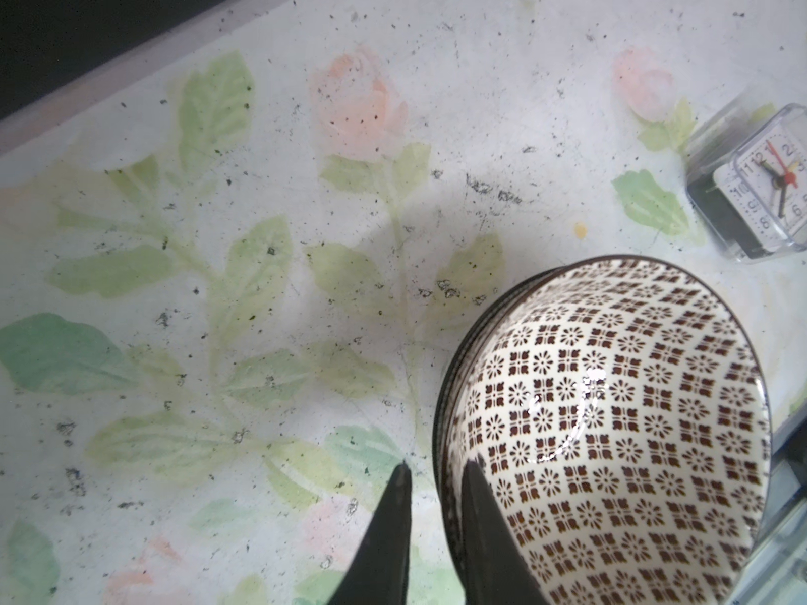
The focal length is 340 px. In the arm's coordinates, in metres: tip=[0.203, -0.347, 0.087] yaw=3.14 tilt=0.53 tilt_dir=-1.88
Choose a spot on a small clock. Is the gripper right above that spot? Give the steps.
Small clock: pixel (774, 181)
Going straight down, the gripper lands at: (435, 488)
Gap right in the picture ≈ 0.187 m
Gap up in the picture ≈ 0.105 m
Picture right, in the arm's axes = (cos(yaw), sin(yaw)) = (cos(3.14), sin(3.14)) = (-1.000, 0.002)
Picture up, in the arm's axes = (-sin(yaw), cos(yaw)) = (-0.002, -1.000)
Move = gap right × picture right + gap up × picture up = 0.187 × (-1.000, 0.002) + 0.105 × (-0.002, -1.000) = (-0.187, -0.105) m
Goal = tip + move = (0.203, -0.347) + (-0.187, -0.105) = (0.016, -0.452) m
Distance to move = √((-0.187)² + (-0.105)²) = 0.214 m
Lined up (within 0.02 m)? 0.214 ≥ 0.02, so no
